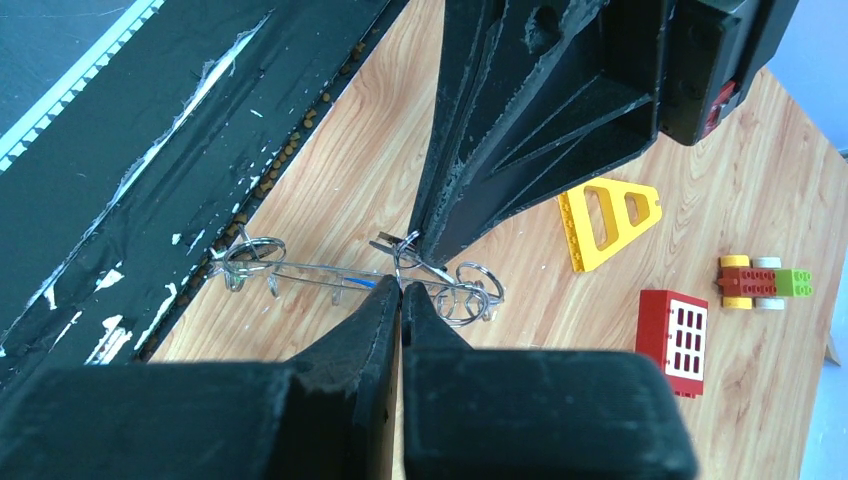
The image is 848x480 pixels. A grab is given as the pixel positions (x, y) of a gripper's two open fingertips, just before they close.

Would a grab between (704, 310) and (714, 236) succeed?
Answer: No

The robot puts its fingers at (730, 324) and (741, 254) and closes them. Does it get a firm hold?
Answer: Yes

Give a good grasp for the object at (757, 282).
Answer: [[760, 249], [765, 316]]

